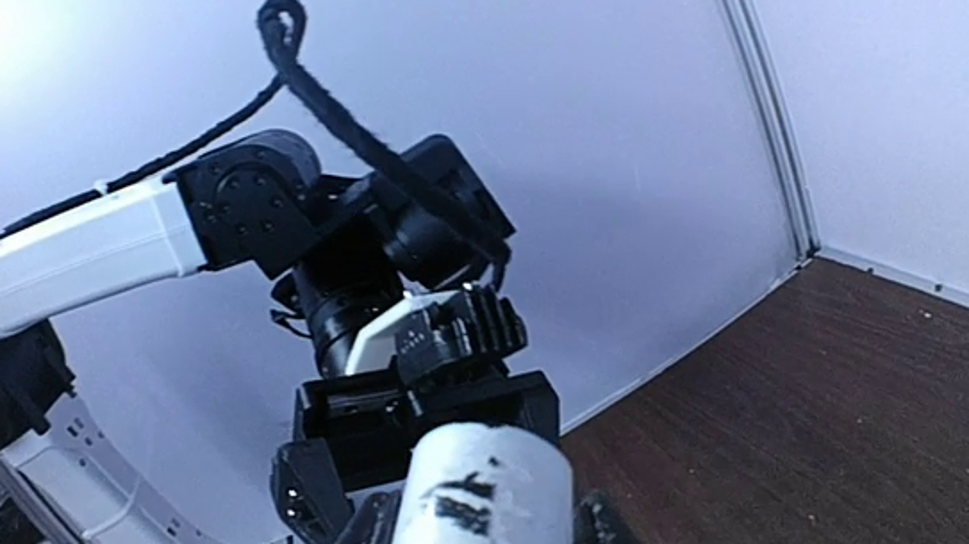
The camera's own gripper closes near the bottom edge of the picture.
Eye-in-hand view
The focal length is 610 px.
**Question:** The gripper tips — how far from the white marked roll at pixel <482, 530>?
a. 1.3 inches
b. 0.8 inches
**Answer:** a. 1.3 inches

